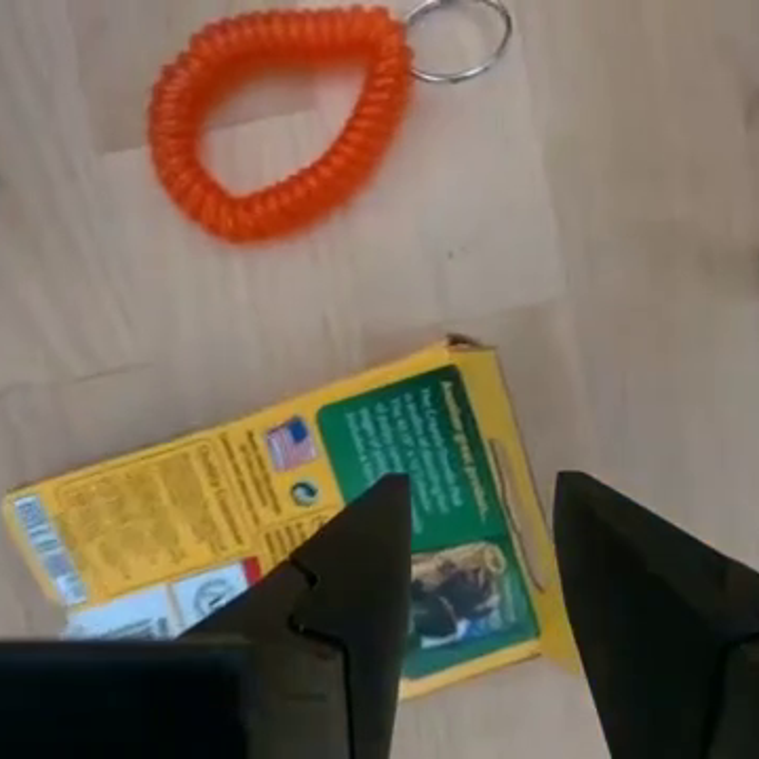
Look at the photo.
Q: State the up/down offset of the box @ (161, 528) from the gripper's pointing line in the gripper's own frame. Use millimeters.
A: down: 26 mm
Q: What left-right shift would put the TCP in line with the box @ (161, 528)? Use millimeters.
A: left: 66 mm
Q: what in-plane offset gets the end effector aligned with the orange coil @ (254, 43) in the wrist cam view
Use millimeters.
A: left: 44 mm, up: 72 mm
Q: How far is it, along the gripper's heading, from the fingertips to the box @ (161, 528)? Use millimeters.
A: about 31 mm
